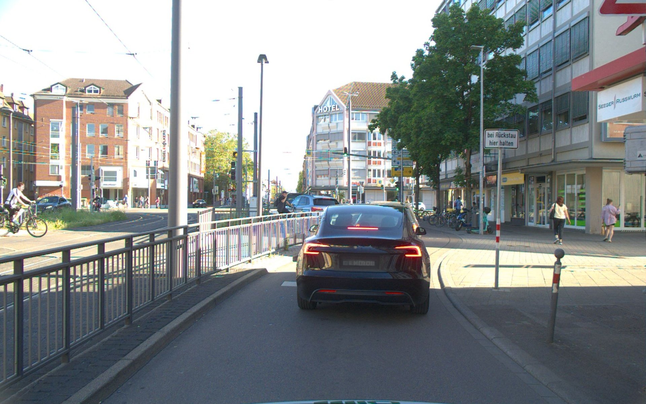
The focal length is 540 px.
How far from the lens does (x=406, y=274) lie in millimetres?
7032

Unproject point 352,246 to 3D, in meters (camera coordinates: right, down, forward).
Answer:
(0.30, 0.57, 6.88)

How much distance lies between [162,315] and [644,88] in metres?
7.51

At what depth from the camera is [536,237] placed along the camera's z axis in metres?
23.5

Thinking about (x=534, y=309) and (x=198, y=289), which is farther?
(x=198, y=289)

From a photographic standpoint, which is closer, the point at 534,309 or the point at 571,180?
the point at 534,309

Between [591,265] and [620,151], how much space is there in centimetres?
1501

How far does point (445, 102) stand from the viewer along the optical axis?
99.6ft

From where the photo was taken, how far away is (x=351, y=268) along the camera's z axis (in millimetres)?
6843

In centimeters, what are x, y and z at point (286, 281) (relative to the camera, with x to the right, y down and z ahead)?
(-78, 146, 1007)

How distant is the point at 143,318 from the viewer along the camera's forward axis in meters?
6.34

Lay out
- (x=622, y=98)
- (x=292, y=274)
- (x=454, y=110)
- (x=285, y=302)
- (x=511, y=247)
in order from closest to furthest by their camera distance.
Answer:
(x=285, y=302), (x=622, y=98), (x=292, y=274), (x=511, y=247), (x=454, y=110)

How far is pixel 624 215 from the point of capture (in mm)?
25749

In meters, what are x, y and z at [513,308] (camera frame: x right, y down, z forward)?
(2.61, 1.47, 7.65)

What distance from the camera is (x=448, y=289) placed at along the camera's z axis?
9394mm

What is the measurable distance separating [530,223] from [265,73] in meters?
24.3

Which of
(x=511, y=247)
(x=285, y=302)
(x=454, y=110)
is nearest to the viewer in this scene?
(x=285, y=302)

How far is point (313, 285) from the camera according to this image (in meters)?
6.86

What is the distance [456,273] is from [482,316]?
412 cm

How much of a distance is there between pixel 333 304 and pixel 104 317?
300cm

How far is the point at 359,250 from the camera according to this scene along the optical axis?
6.84 metres

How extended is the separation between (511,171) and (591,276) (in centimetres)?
2159

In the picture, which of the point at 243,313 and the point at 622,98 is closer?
the point at 243,313
